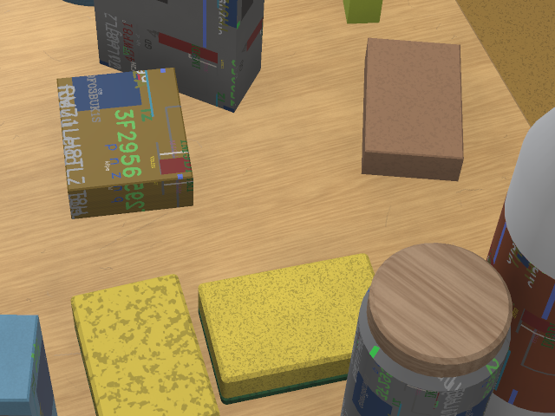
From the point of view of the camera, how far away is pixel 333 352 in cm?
67.4

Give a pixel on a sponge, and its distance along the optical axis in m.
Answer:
(284,327), 0.682 m

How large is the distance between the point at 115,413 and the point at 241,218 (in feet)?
0.517

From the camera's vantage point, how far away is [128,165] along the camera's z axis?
2.423ft

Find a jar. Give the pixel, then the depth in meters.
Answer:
[429, 335], 0.548 meters

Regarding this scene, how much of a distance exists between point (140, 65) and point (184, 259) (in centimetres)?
13.9

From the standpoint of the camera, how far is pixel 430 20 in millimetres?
857

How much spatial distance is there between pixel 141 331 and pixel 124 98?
16.1cm

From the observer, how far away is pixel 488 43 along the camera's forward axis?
172.7 centimetres

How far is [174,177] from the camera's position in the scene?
0.735 metres

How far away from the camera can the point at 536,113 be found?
1.658m

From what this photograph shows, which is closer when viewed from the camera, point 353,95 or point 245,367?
point 245,367

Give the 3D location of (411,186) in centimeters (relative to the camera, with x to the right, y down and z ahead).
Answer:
(7.9, -1.3, 77.4)

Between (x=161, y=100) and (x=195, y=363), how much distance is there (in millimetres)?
179

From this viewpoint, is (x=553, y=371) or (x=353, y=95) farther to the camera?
(x=353, y=95)

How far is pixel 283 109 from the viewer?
2.643 feet

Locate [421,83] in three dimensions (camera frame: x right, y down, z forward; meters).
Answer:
(0.087, -0.075, 0.793)

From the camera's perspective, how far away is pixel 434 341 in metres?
0.546
